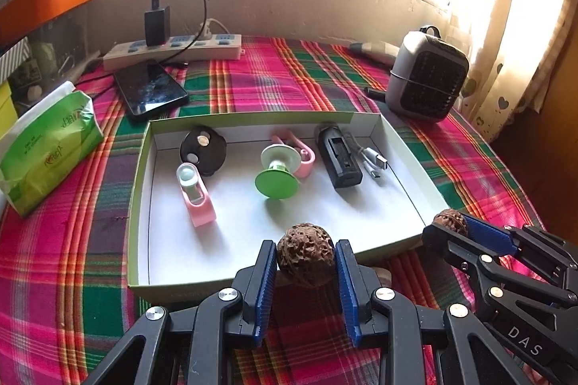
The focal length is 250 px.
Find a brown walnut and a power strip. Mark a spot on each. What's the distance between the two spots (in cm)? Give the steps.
Brown walnut: at (305, 259), depth ≈ 10.4 cm
Power strip: at (174, 47), depth ≈ 31.4 cm
Difference across the image ≈ 33.3 cm
Depth difference = 31.4 - 10.4 = 21.0 cm
Straight-line distance = sqrt(difference across the image^2 + depth difference^2) = sqrt(33.3^2 + 21.0^2) = 39.4 cm
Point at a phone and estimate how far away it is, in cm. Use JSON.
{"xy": [150, 89], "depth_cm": 25.1}
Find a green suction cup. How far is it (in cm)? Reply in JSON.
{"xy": [276, 181], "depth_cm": 18.3}
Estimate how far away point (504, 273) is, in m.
0.087
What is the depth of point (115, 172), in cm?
17.9
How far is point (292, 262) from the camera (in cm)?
10.5
